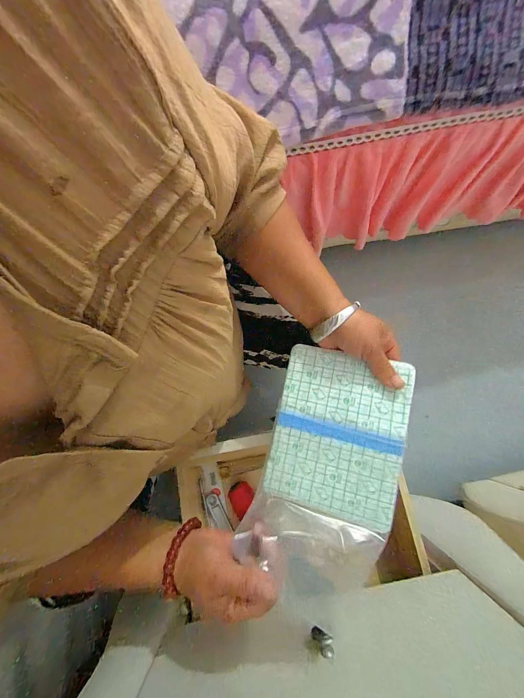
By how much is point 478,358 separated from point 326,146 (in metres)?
0.65

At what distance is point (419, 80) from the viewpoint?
34.3 centimetres

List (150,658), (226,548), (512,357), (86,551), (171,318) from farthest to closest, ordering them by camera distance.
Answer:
(512,357) → (150,658) → (86,551) → (226,548) → (171,318)

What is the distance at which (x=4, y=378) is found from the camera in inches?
5.08

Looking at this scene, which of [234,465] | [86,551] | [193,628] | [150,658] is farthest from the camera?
[234,465]

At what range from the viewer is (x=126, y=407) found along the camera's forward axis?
0.17 meters

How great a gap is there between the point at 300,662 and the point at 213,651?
0.10 m

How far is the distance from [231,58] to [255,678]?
68.3cm

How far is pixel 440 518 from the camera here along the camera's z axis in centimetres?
48.2

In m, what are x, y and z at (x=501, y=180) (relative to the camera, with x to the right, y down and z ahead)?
(0.449, -0.316, 0.505)

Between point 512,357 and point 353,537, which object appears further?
point 512,357

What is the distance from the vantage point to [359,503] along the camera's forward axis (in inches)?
10.78

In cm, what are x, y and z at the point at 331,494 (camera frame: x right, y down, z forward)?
(7.2, 15.1, 27.9)

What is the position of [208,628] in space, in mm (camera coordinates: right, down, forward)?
(-67, 350, 337)

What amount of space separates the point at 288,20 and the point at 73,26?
1.214 feet

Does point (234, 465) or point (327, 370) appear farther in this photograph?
point (234, 465)

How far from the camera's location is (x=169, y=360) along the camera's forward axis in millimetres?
172

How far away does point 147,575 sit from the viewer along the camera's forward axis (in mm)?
244

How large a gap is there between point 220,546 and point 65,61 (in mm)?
321

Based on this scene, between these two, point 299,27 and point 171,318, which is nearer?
point 171,318

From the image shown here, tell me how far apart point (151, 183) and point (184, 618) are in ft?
1.61

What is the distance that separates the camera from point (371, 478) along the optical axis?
0.895ft

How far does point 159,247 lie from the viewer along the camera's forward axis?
0.13 m
